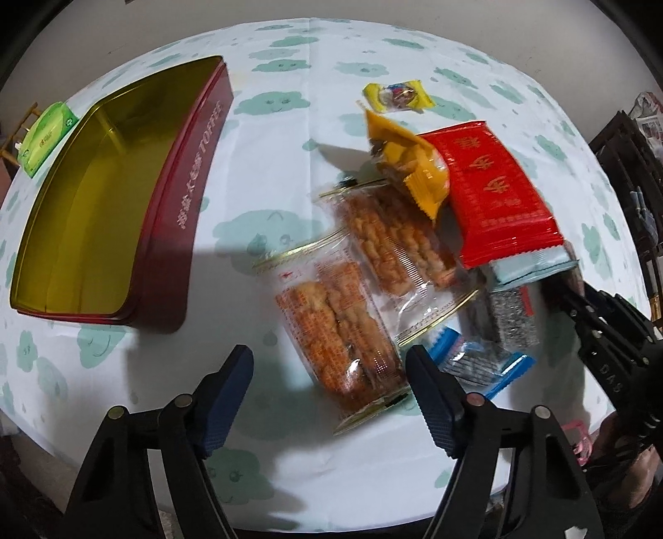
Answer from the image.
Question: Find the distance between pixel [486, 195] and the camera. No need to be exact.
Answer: 11 centimeters

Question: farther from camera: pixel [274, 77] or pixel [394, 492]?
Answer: pixel [274, 77]

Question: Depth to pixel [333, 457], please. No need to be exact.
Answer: 11 centimeters

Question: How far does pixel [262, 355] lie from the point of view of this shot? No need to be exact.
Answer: 13 centimeters

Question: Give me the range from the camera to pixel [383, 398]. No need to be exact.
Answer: 11 centimeters

